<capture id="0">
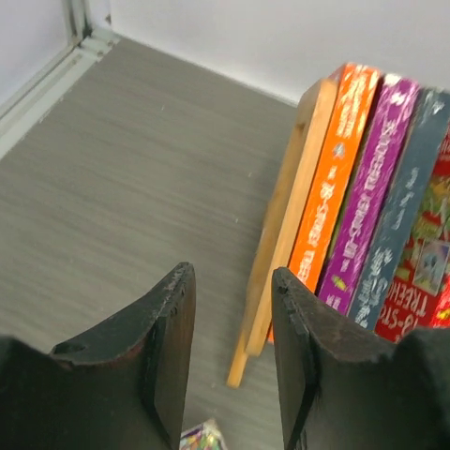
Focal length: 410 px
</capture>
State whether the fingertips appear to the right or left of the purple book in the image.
Left
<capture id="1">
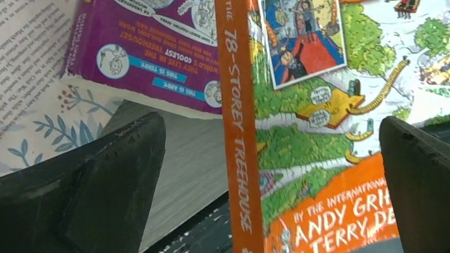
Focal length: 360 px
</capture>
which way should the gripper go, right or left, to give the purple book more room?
Right
